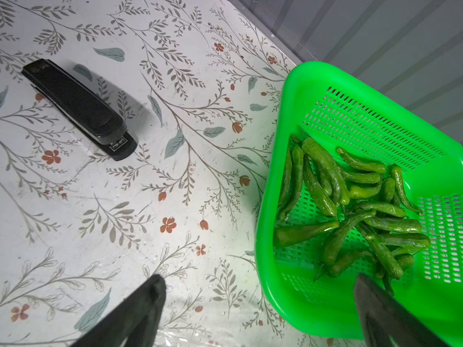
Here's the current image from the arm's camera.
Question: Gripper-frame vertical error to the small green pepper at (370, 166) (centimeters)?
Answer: down: 5.3 cm

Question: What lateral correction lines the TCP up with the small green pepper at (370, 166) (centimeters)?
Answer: right: 19.3 cm

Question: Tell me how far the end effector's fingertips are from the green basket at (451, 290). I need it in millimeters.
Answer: roughly 378 mm

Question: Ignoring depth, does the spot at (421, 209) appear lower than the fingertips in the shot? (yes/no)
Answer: no

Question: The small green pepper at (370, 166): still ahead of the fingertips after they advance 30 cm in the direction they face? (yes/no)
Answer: no

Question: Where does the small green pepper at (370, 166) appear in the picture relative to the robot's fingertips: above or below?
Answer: above

